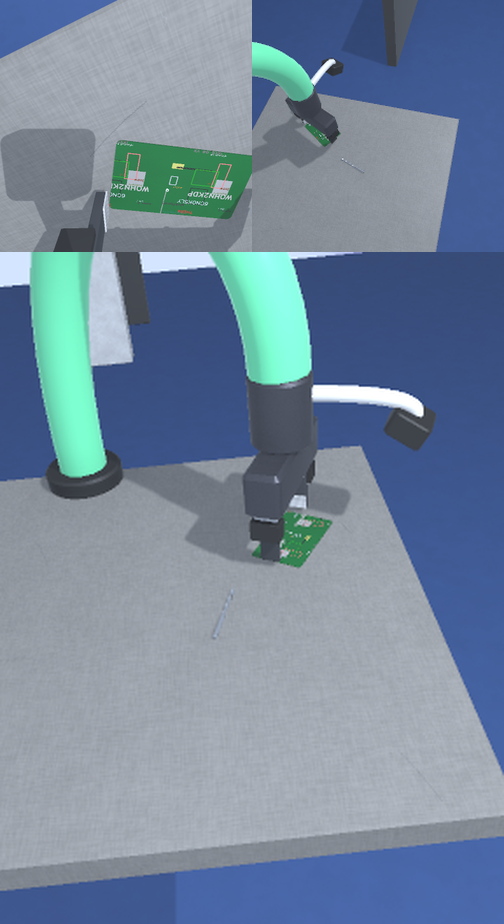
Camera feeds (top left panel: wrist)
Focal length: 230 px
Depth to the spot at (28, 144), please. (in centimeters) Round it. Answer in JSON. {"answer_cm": 13}
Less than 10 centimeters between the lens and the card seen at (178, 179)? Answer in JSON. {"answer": false}
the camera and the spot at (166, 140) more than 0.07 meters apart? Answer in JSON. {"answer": true}
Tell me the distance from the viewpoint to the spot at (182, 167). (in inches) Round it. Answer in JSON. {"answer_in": 5}
